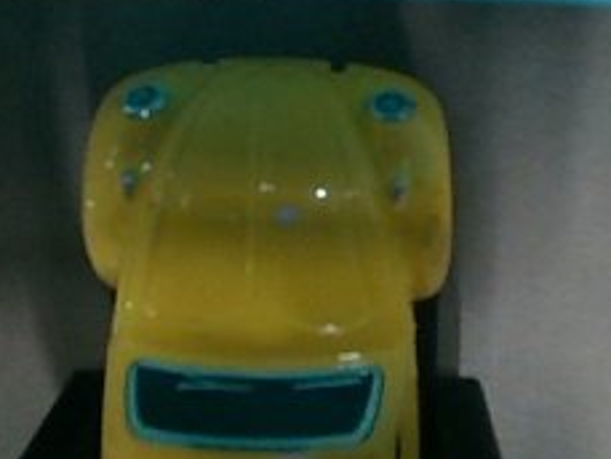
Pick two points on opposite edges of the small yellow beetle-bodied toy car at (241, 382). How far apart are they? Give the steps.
Physical span ≈ 3.7 cm
Endpoints: (108, 382), (417, 382)
Span in pixels = 417 - 108 = 309 px
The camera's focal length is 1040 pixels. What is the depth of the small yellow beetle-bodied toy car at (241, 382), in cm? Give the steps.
Distance = focal length · physical span / span in pixels = 1040 · 3.7 / 309 = 12.5 cm
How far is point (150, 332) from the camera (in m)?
0.124
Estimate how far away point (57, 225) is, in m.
0.161
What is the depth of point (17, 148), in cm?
15.9
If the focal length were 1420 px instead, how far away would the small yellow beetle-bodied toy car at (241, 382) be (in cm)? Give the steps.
Distance = focal length · physical span / span in pixels = 1420 · 3.7 / 309 = 17.0 cm
